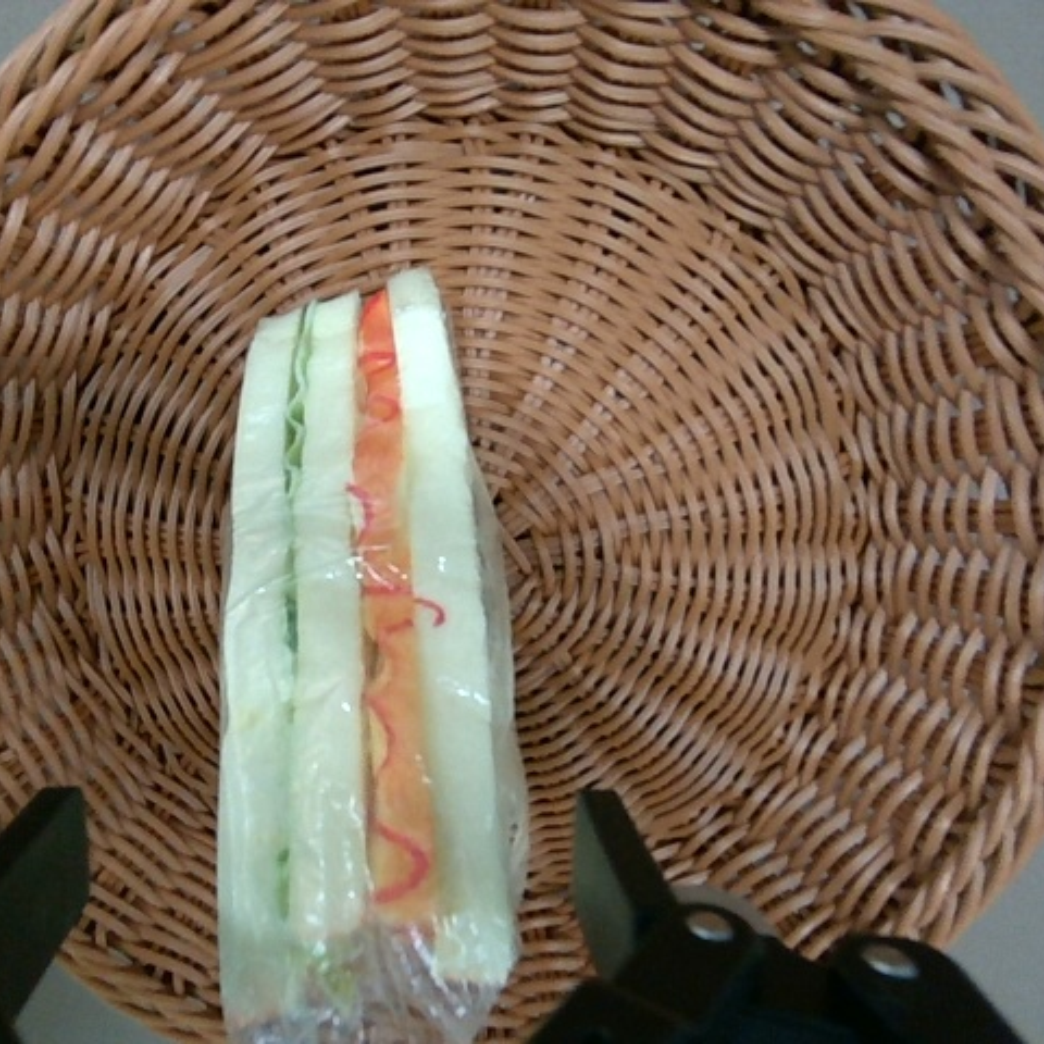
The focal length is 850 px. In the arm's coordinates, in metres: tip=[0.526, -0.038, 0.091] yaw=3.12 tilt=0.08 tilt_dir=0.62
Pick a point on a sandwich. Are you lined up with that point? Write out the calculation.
Sandwich: at (362, 653)
Going straight down, the gripper lands at: (336, 803)
Error right in the image: about 0.006 m
Error up in the image: about 0.033 m
Image right, in the arm's axes = (cos(yaw), sin(yaw)) = (cos(3.12), sin(3.12)) = (-1.000, 0.022)
Image up, in the arm's axes = (-sin(yaw), cos(yaw)) = (-0.022, -1.000)
Move = error right * image right + error up * image up = 0.006 * (-1.000, 0.022) + 0.033 * (-0.022, -1.000) = (-0.007, -0.033) m
Target = tip + move = (0.526, -0.038) + (-0.007, -0.033) = (0.519, -0.071) m
Length of the move = sqrt((-0.007)^2 + (-0.033)^2) = 0.034 m
Lined up (within 0.02 m)? 0.034 >= 0.02, so no
